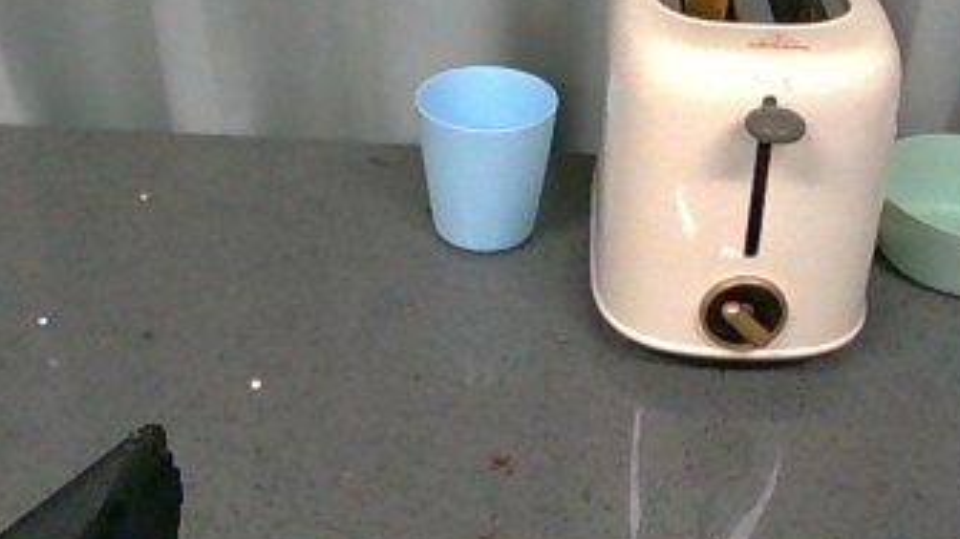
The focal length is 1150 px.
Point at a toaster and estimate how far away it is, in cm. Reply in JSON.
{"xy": [746, 124], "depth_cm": 46.9}
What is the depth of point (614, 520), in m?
0.479
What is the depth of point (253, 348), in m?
0.572
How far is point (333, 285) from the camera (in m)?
0.621
